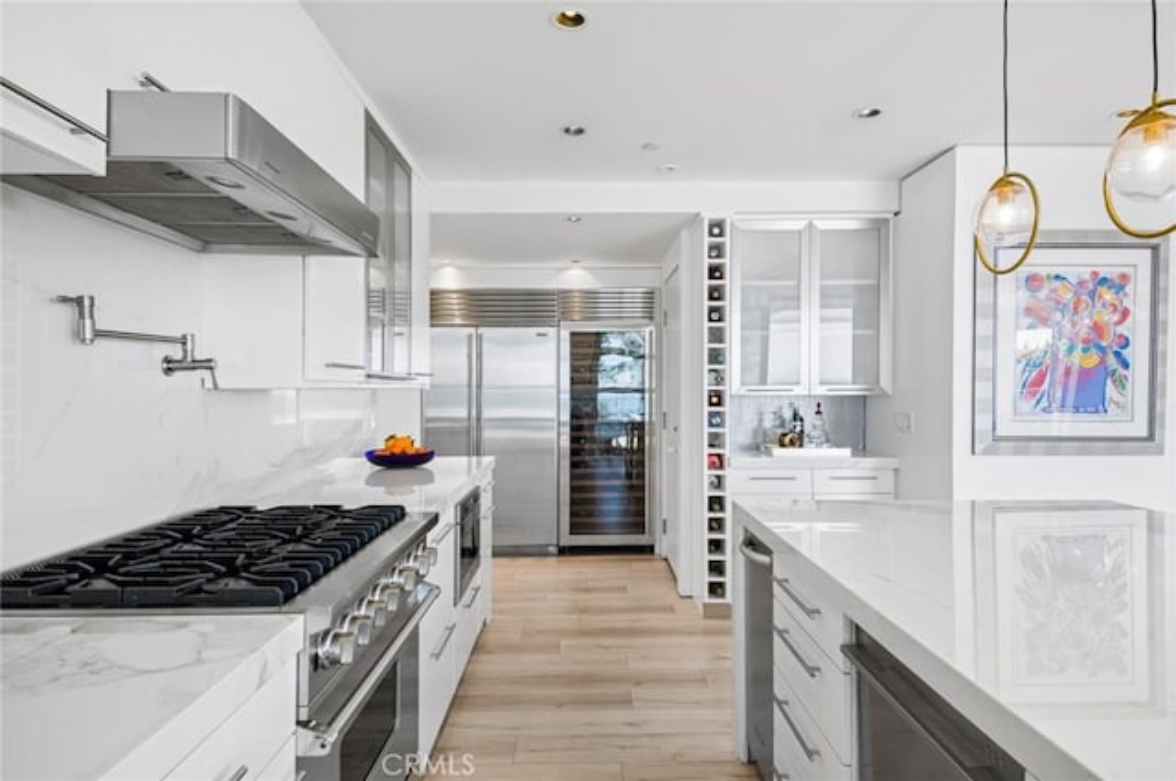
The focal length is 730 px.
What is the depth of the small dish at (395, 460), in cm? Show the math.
Edges: (364, 456), (434, 457)
Real span ≈ 31.7 cm
Span in pixels = √((434 - 364)² + (457 - 456)²) = 70 px
Depth = focal length · real span / span in pixels = 730 · 31.7 / 70 = 330.6 cm
